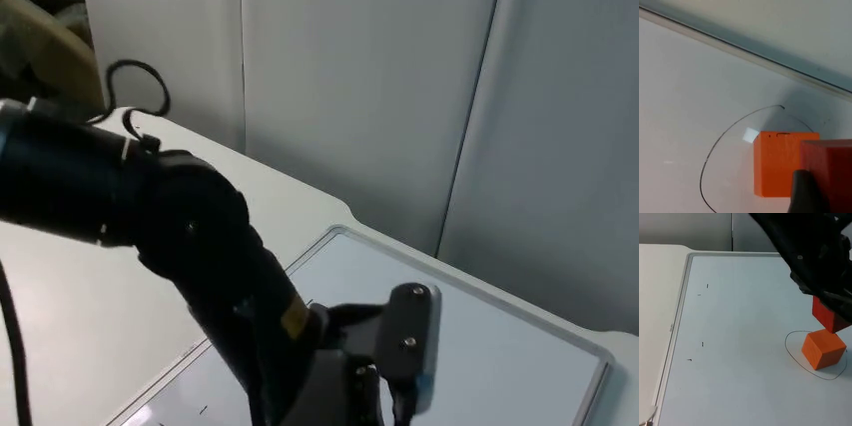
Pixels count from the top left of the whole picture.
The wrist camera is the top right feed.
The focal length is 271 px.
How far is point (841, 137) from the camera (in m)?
0.28
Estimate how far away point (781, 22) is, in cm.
30.6
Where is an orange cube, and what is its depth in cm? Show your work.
Position in the image: (775, 164)
Opposite edges: (786, 132), (786, 197)
Size in pixels = 197 - 132 = 65 px
Real size: about 4.7 cm
Distance = focal length * real size / size in pixels = 271 * 4.7 / 65 = 19.6 cm
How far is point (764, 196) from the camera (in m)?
0.20
